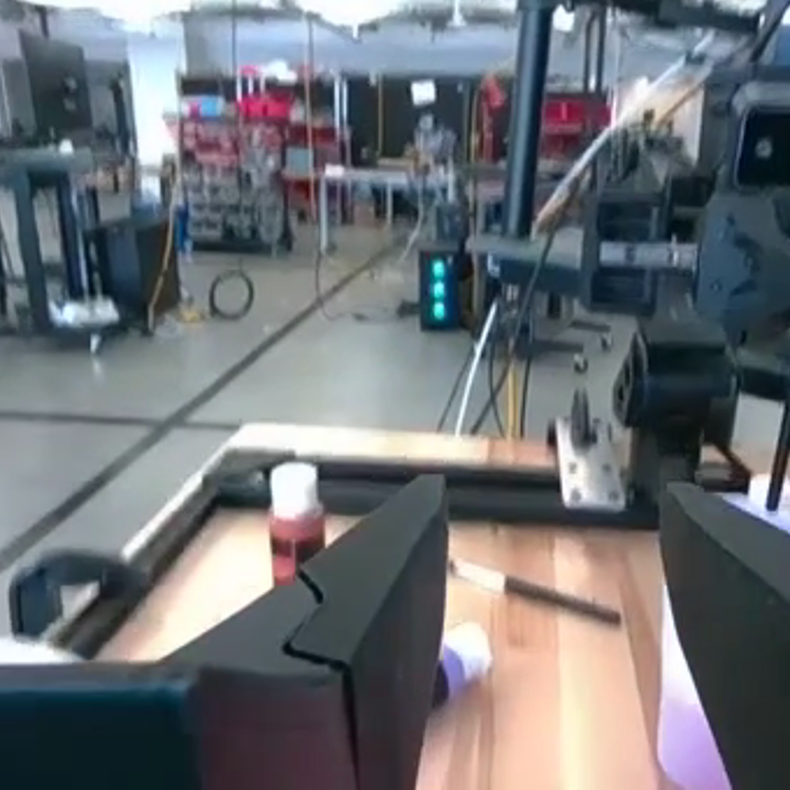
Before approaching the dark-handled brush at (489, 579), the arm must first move 1 cm left and 26 cm down.
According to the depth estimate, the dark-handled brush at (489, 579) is 53 cm from the camera.
